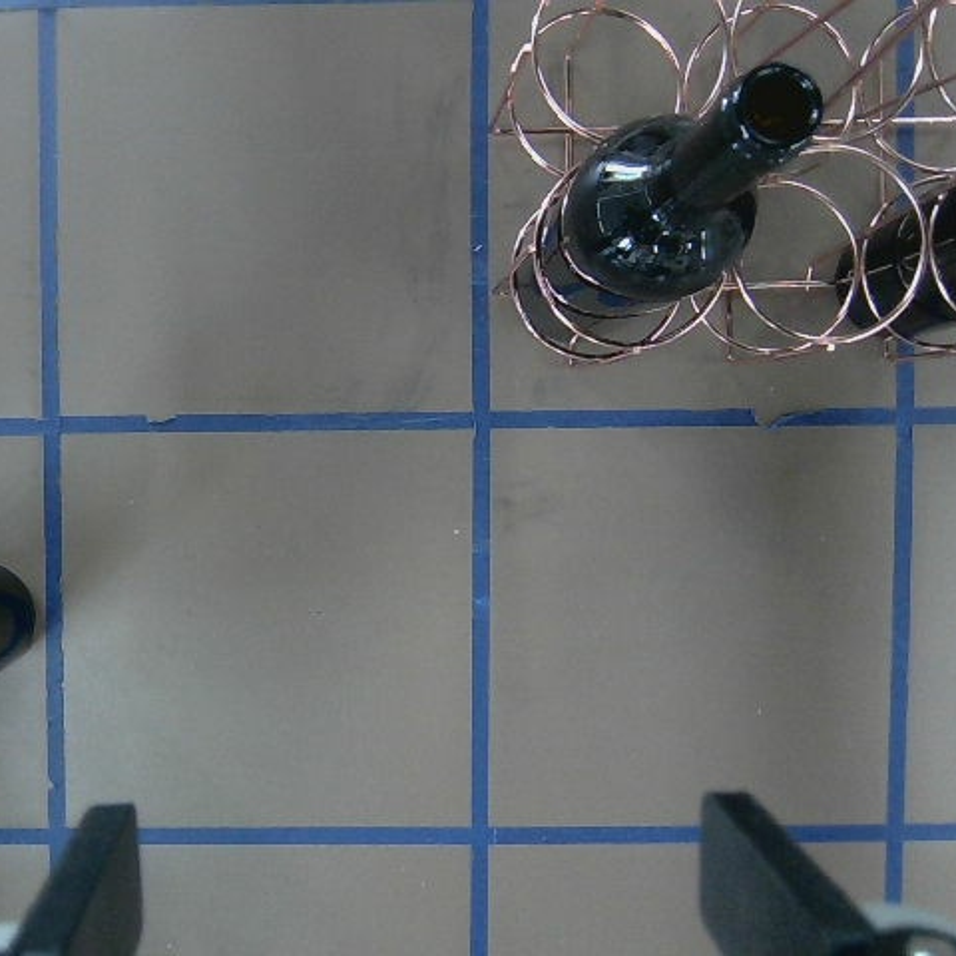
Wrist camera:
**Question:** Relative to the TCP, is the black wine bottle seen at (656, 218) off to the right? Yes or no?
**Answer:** yes

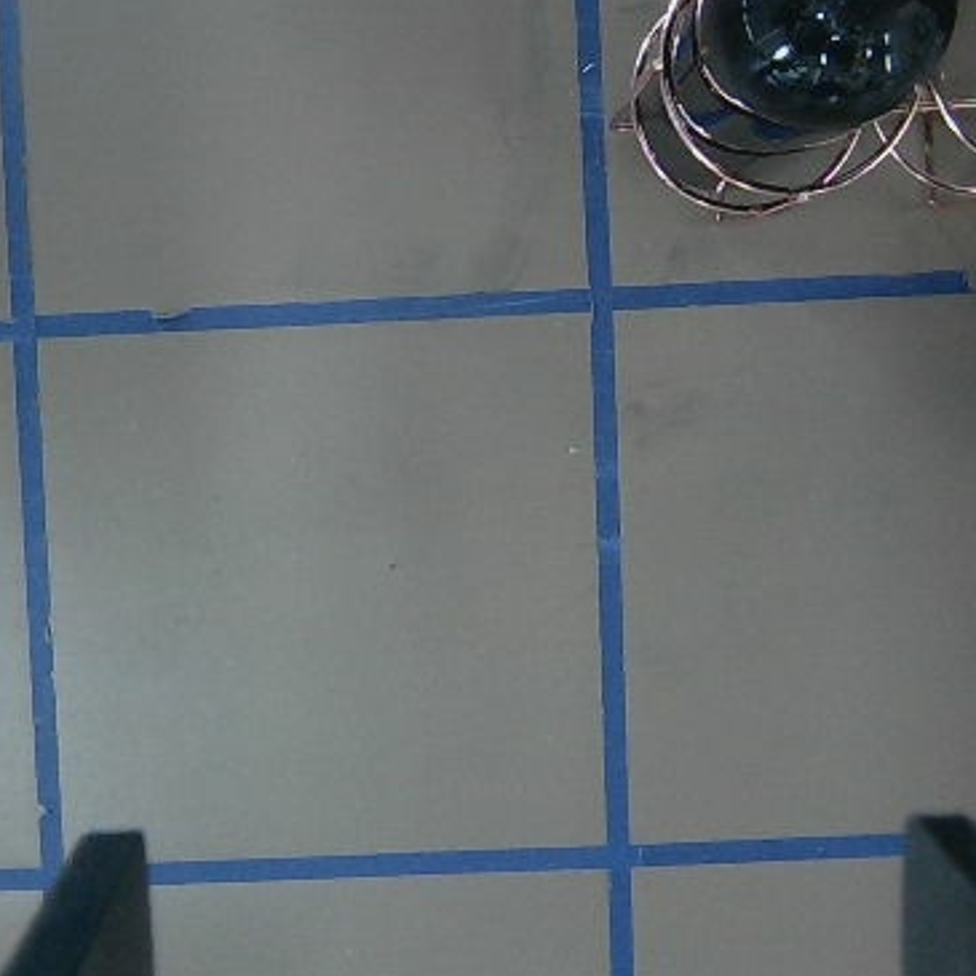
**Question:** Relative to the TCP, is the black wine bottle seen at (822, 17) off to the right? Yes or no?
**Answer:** yes

